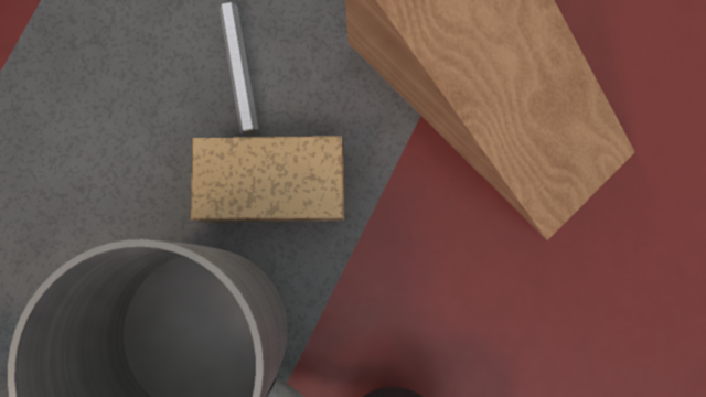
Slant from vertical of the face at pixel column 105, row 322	3°
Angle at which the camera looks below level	85°
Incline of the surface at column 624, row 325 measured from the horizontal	0°
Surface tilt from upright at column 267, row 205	90°
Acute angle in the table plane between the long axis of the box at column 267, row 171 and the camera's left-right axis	1°
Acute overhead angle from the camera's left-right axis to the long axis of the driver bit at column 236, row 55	80°
